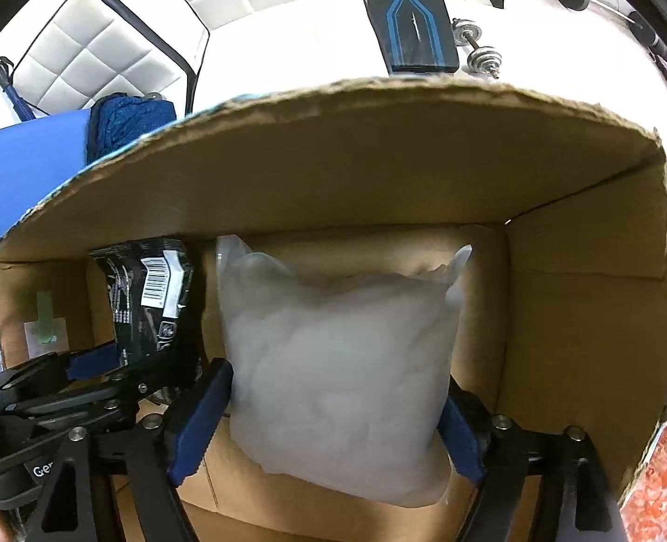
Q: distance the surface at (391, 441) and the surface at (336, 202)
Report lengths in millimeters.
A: About 83 millimeters
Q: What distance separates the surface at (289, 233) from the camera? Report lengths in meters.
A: About 0.146 meters
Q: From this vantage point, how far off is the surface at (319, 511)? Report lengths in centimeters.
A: About 15.3 centimeters
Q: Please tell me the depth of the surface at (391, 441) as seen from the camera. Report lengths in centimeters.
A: About 8.4 centimeters
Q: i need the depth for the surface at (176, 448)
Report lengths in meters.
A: About 0.058 meters
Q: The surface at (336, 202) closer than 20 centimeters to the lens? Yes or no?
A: Yes
